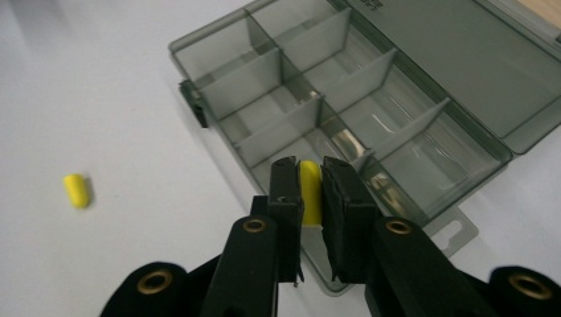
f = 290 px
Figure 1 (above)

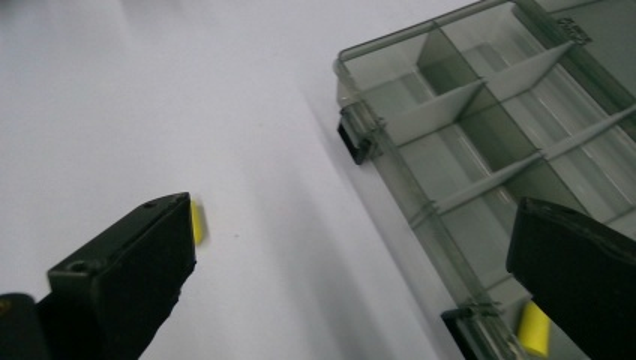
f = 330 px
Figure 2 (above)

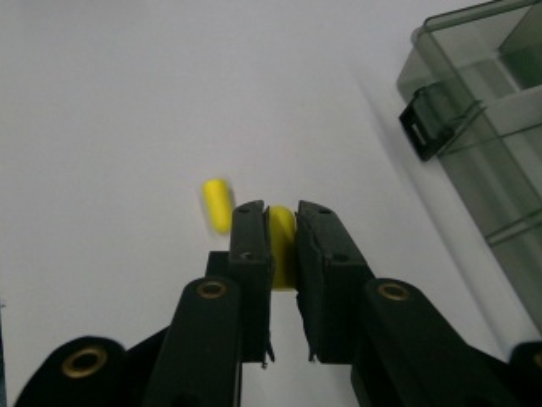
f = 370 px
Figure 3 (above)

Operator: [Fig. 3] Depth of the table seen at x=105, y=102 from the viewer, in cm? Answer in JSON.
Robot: {"value_cm": 20.5}
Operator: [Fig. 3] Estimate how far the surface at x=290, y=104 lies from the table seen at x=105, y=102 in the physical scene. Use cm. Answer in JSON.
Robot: {"value_cm": 10.6}
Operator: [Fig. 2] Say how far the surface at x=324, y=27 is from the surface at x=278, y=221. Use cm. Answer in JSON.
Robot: {"value_cm": 15.2}
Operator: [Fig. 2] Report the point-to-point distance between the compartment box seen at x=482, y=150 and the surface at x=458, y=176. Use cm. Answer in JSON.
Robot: {"value_cm": 2.2}
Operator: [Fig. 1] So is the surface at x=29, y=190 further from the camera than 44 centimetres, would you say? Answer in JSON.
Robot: {"value": false}
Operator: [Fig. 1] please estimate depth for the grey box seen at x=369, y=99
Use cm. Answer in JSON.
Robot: {"value_cm": 22.5}
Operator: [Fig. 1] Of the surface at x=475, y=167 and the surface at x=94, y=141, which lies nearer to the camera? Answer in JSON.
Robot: {"value": "surface at x=475, y=167"}
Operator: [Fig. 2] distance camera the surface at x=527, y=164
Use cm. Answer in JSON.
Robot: {"value_cm": 16.3}
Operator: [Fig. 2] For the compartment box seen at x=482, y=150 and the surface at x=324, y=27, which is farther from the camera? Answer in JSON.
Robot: {"value": "surface at x=324, y=27"}
